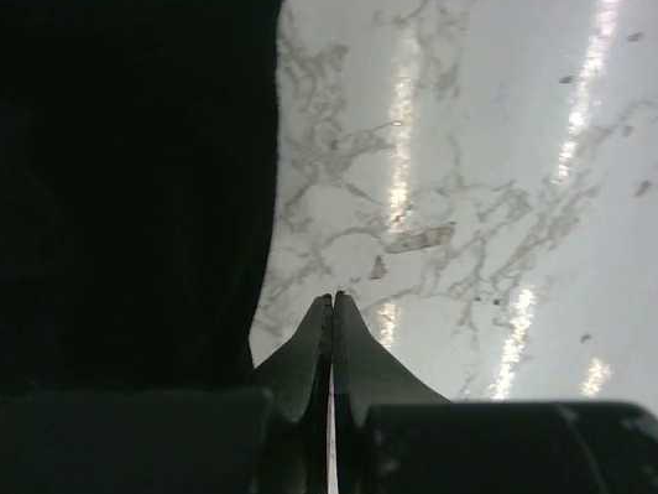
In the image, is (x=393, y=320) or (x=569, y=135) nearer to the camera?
(x=569, y=135)

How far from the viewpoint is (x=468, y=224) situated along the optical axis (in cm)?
18.0

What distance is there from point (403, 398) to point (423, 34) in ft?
0.354

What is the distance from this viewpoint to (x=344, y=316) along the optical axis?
0.125 meters

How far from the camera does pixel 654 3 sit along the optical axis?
143 millimetres

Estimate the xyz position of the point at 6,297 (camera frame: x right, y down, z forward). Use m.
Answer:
(-0.109, 0.017, 0.165)

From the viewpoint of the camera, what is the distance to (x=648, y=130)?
0.546 feet

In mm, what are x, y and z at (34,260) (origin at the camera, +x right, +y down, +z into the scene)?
(-96, 4, 159)

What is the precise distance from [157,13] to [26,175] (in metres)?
0.063

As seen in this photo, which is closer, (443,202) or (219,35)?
(219,35)

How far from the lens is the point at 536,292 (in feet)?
0.671

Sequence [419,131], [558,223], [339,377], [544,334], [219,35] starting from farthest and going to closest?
[544,334] > [558,223] > [419,131] > [219,35] > [339,377]

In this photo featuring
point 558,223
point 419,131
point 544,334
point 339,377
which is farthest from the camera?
point 544,334

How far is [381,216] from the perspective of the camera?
17.4 cm

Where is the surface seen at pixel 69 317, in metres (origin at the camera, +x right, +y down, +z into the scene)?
(-0.091, 0.025, 0.171)

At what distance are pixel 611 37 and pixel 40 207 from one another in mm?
184

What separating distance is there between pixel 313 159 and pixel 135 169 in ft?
0.181

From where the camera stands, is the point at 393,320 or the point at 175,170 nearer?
the point at 175,170

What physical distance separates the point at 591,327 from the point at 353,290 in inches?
4.64

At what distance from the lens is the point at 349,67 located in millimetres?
144

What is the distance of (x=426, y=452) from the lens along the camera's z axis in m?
0.032

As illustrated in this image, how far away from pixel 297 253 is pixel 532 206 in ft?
0.292

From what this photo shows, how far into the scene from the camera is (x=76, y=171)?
0.482 ft
